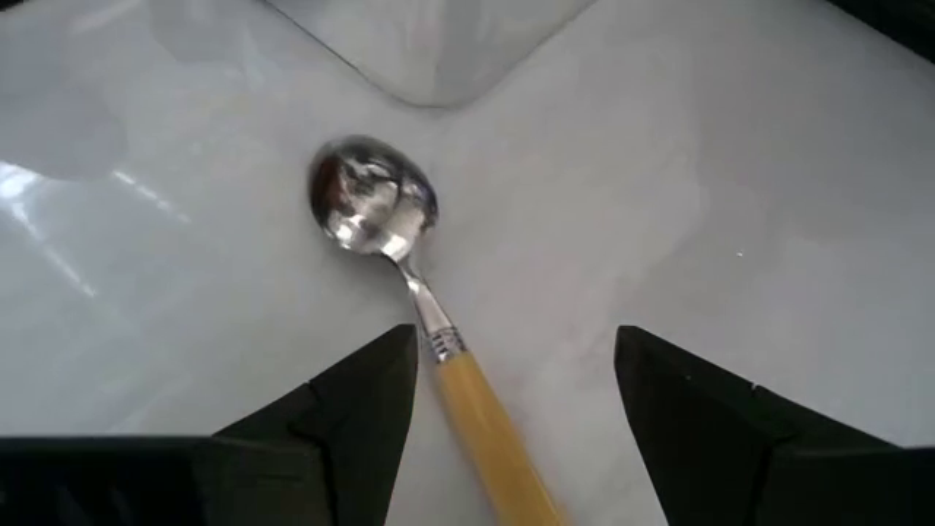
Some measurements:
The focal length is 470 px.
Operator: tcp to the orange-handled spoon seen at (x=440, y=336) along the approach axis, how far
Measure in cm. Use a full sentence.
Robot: Depth-wise, along the approach, the orange-handled spoon seen at (x=440, y=336) lies in front of the fingers by 4.0 cm.
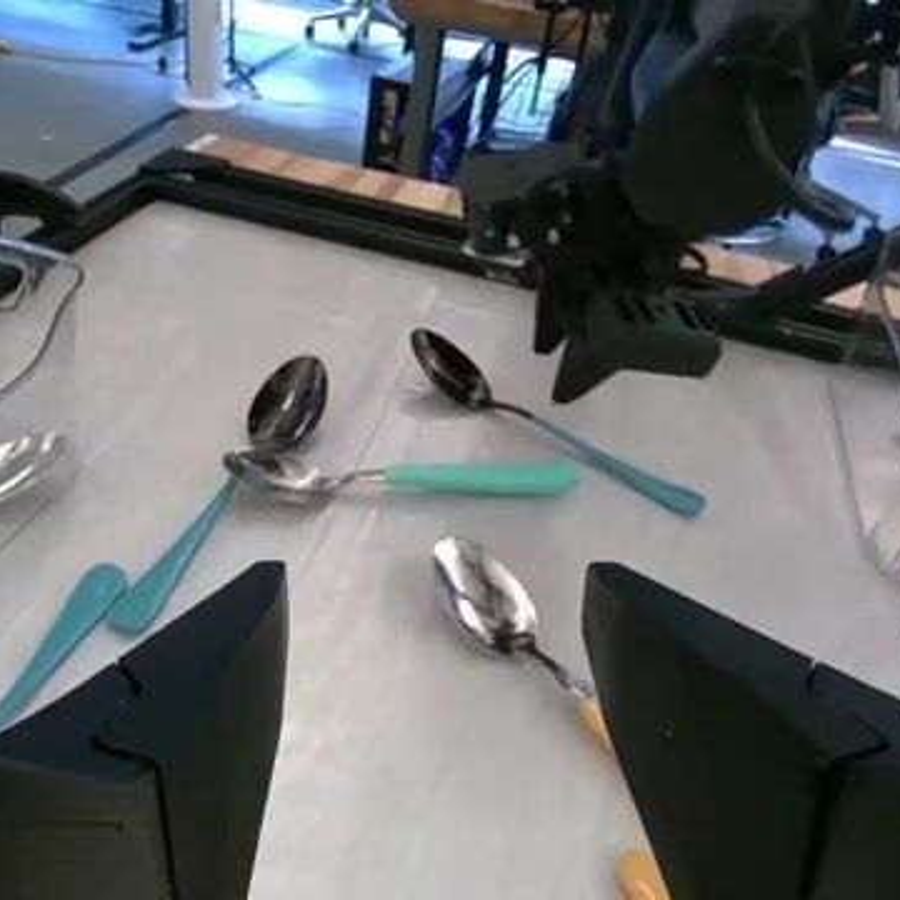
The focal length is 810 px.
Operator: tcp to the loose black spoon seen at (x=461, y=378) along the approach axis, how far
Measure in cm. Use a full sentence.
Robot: Depth-wise, along the approach, the loose black spoon seen at (x=461, y=378) lies in front of the fingers by 38.7 cm.
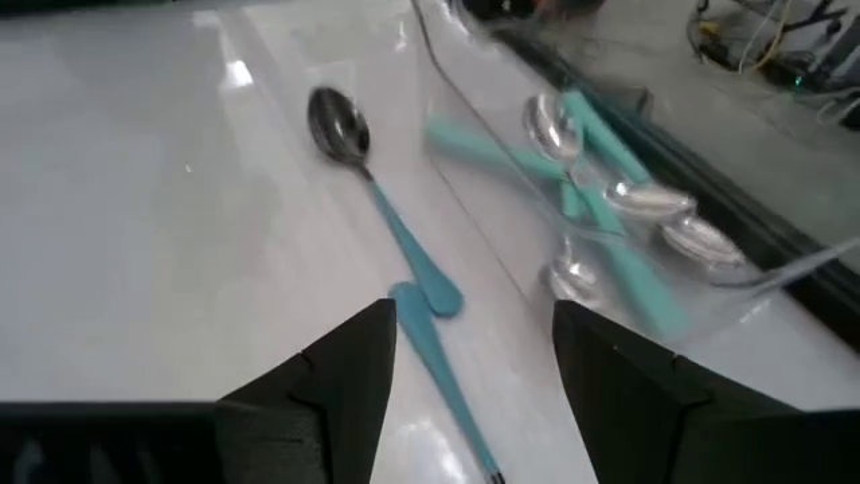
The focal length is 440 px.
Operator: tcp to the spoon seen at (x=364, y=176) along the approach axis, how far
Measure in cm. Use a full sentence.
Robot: Depth-wise, along the approach, the spoon seen at (x=364, y=176) lies in front of the fingers by 22.1 cm.
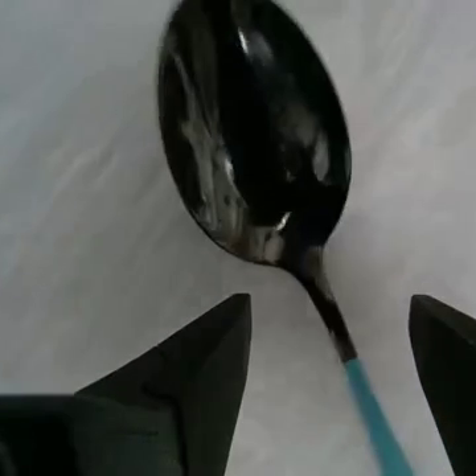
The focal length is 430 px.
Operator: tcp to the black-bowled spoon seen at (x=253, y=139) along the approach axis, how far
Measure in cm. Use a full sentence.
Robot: Depth-wise, along the approach, the black-bowled spoon seen at (x=253, y=139) lies in front of the fingers by 1.4 cm.
